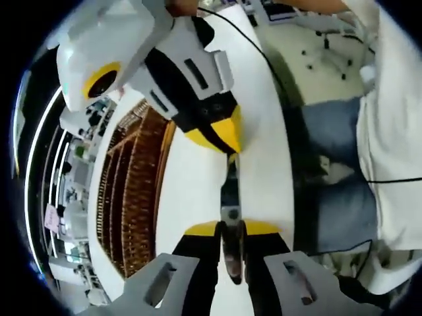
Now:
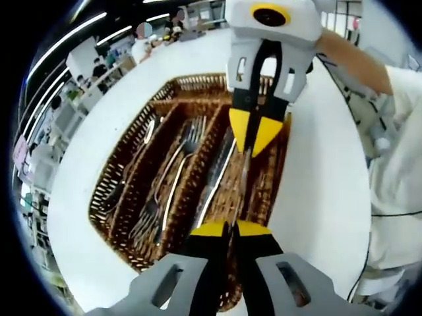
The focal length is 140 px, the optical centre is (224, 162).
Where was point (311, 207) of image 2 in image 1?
[182, 212]
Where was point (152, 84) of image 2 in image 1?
hidden
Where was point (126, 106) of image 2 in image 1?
hidden
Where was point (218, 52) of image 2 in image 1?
hidden
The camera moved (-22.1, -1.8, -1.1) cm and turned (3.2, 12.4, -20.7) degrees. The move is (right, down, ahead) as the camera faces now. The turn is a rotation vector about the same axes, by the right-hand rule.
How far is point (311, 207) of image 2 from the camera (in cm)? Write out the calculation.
In image 1: (182, 212)
Lens distortion: too large to triangulate
Depth ≈ 15.2 cm
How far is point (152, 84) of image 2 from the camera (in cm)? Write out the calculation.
In image 1: hidden, so can't triangulate
Depth ≈ 40.1 cm
